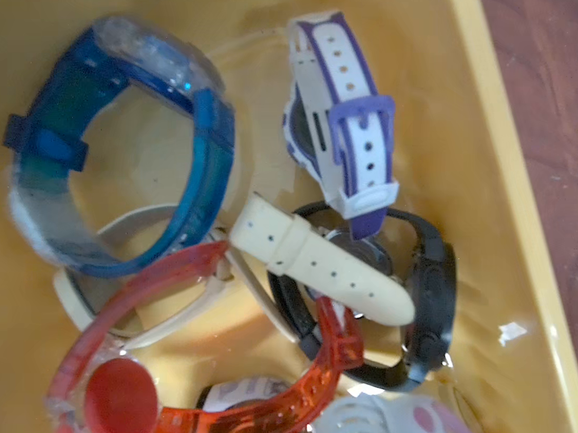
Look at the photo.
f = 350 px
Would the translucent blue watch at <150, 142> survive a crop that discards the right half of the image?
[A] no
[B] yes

[B] yes

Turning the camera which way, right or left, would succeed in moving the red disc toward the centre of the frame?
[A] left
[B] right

[A] left

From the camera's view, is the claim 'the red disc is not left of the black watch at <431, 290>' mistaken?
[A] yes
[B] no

[A] yes

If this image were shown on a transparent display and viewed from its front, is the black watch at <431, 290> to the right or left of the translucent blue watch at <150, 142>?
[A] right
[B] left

[A] right

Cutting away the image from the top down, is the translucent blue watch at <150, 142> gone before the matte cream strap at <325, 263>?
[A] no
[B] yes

[B] yes

